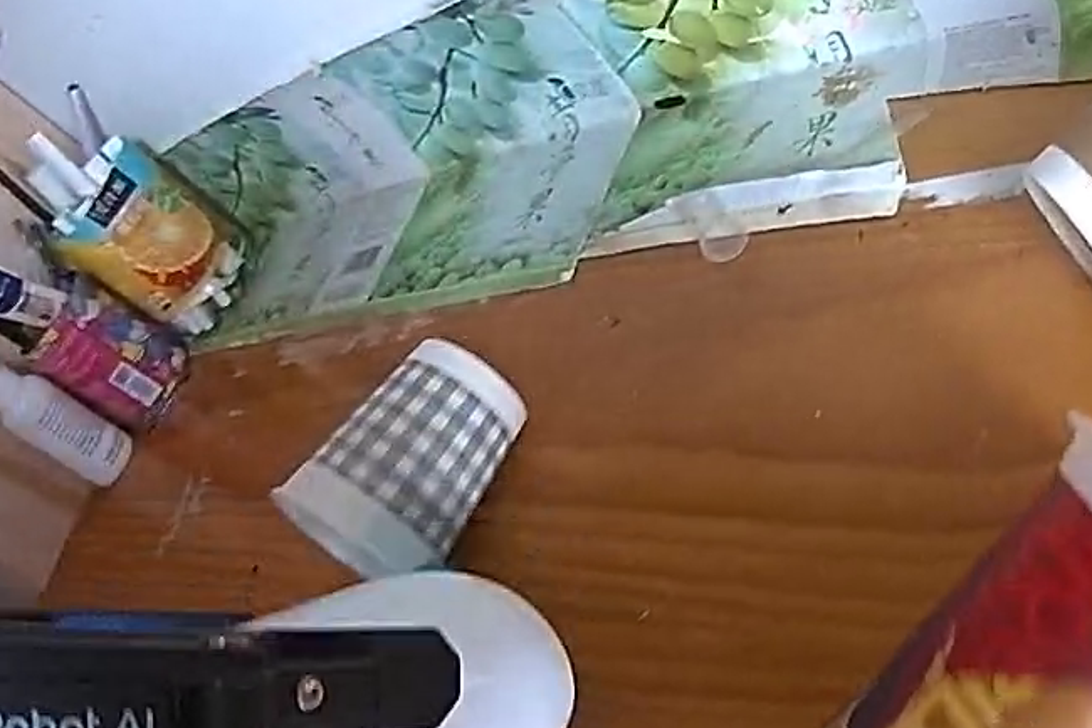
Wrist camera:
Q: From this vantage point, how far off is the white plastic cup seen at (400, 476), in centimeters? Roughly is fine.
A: 36
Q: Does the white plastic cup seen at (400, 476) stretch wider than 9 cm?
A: no
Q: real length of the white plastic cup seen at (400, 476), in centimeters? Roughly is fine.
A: 9
